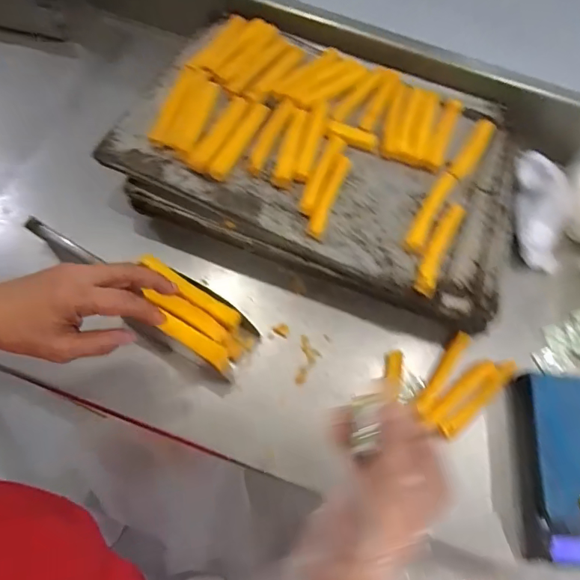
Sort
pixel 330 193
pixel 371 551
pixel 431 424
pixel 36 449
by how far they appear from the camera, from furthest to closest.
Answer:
1. pixel 36 449
2. pixel 330 193
3. pixel 431 424
4. pixel 371 551

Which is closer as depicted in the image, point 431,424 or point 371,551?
point 371,551

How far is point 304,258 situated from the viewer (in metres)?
0.544

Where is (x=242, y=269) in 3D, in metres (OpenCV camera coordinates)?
(-0.063, -0.027, 0.601)

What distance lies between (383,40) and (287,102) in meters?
0.190

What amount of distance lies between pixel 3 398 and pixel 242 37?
1.151m

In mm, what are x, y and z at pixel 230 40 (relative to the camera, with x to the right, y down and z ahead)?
(-85, -357, 640)

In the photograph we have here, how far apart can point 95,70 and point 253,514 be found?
0.925 m

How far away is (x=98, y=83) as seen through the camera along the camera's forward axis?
0.722 meters

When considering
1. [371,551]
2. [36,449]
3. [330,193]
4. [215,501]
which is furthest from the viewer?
[36,449]

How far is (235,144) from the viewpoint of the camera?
1.897 ft

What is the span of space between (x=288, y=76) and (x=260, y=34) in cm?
9.1

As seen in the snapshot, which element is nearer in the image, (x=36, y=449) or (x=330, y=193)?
(x=330, y=193)

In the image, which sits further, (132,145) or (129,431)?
(129,431)

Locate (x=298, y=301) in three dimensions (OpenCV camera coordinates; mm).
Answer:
(12, 15, 579)

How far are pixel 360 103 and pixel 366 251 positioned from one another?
0.221m

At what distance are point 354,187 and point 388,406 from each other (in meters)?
0.314

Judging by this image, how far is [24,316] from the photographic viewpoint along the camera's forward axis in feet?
1.176

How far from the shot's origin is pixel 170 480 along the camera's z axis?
104.1 cm

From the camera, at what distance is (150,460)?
1.047m

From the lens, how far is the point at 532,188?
61.7 centimetres

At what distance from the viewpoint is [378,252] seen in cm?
55.3

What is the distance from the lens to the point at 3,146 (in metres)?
0.678
